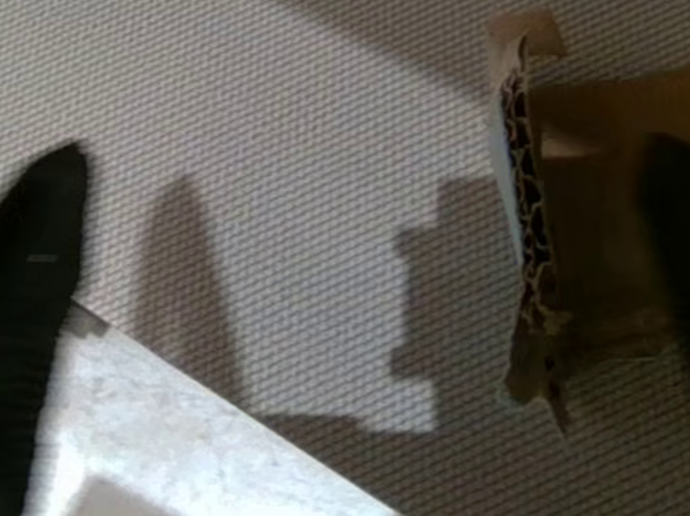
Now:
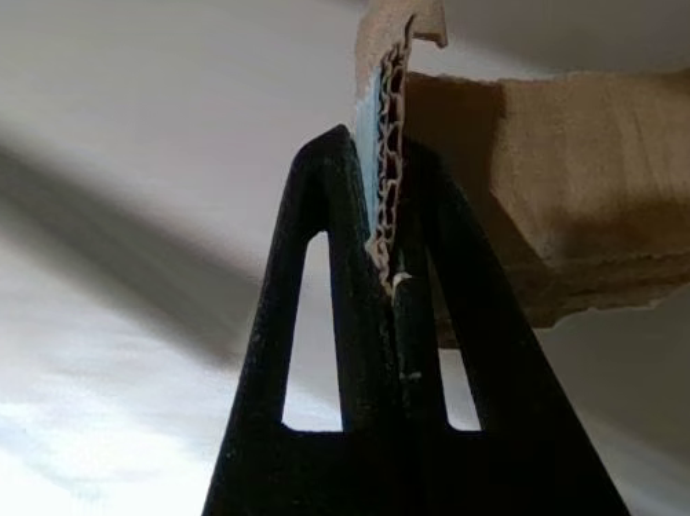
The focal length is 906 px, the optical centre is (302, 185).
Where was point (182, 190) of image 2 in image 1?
out of view
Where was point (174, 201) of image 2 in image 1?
out of view
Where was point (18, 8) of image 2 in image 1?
out of view
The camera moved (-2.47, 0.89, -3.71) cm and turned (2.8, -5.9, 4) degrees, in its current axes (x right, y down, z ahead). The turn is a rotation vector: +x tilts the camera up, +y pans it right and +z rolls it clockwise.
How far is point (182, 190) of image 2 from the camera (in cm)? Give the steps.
In image 1: out of view, so can't triangulate
Depth by eye ≈ 21.4 cm
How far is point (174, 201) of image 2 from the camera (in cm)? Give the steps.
In image 1: out of view, so can't triangulate
Depth by eye ≈ 21.4 cm
